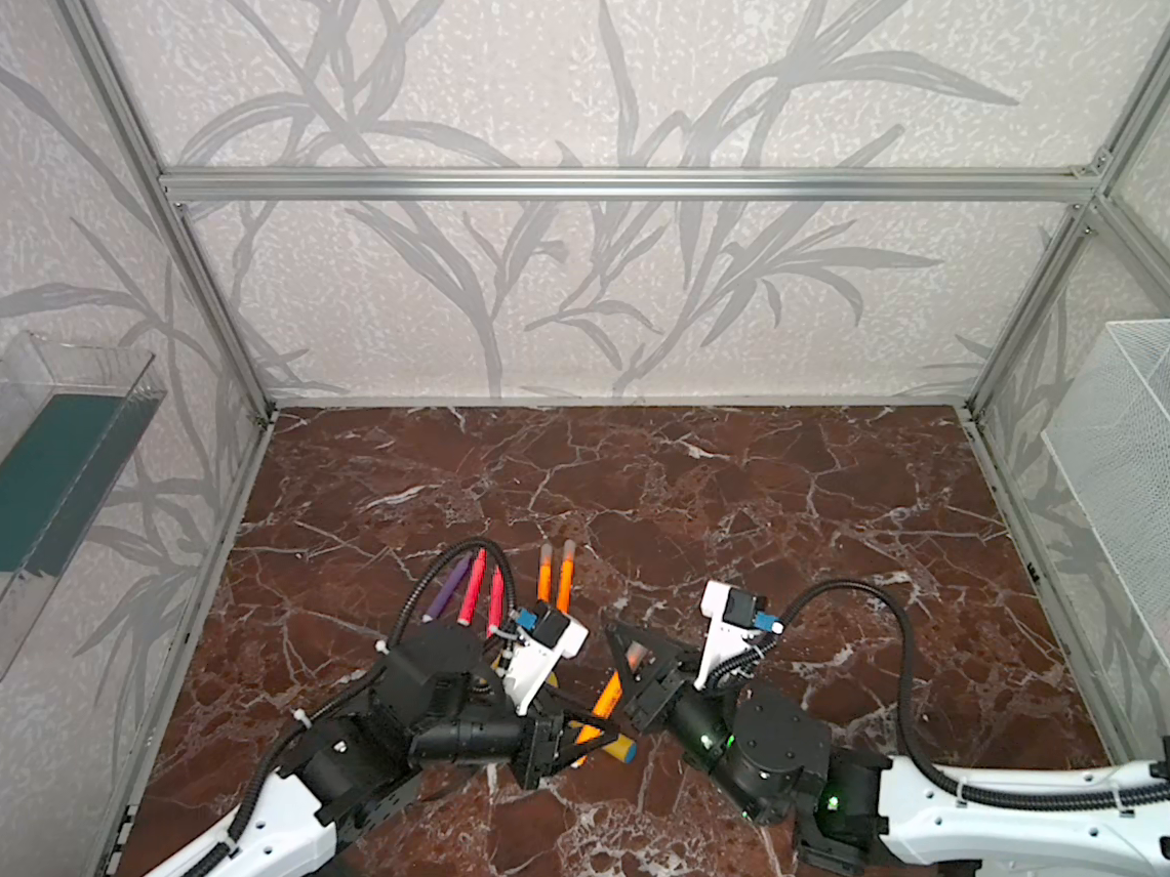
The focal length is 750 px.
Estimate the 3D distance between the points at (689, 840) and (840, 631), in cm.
33.1
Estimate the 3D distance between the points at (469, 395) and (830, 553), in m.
0.632
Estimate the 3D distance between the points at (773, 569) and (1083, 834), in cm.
58.7
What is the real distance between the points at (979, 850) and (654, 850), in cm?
37.6
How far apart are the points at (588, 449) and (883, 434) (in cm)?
47.2
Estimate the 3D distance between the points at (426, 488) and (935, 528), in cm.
74.7
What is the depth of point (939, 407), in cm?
126.1
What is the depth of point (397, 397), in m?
1.274
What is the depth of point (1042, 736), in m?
0.890
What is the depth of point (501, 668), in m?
0.649
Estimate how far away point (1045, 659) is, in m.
0.960
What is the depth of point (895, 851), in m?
0.552
